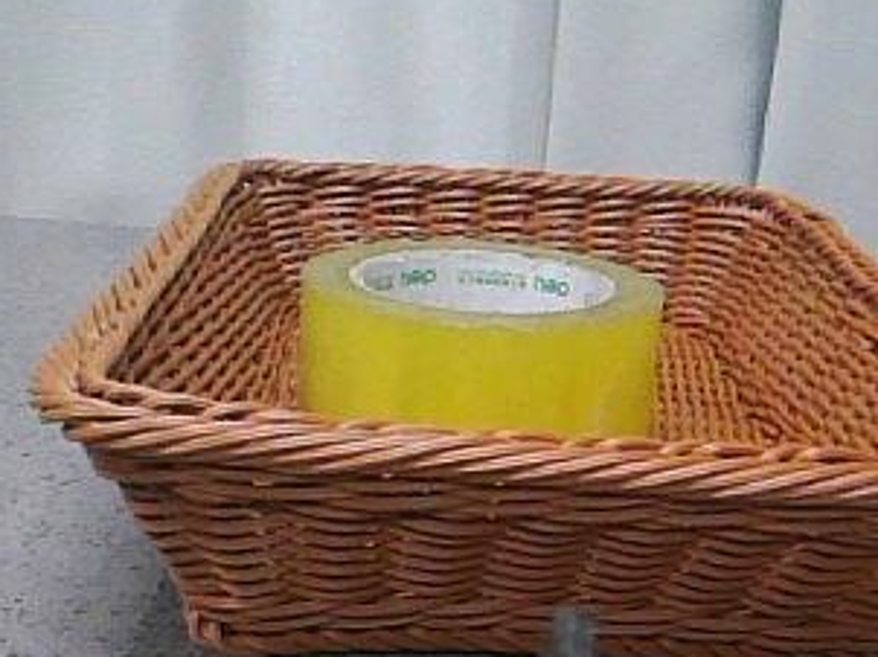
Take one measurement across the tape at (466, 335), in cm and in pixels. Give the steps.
True size ≈ 10.2 cm
Edge pixels: (303, 325), (654, 345)
Size in the image = √((654 - 303)² + (345 - 325)²) = 352 px
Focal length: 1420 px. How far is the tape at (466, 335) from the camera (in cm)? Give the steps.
Distance from the camera = focal length × true size / size in the image = 1420 × 10.2 / 352 = 41.1 cm
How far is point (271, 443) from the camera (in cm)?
28.1
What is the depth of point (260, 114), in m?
0.750
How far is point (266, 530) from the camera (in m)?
0.303
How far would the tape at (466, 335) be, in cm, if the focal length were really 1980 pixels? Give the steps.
Distance from the camera = focal length × true size / size in the image = 1980 × 10.2 / 352 = 57.4 cm
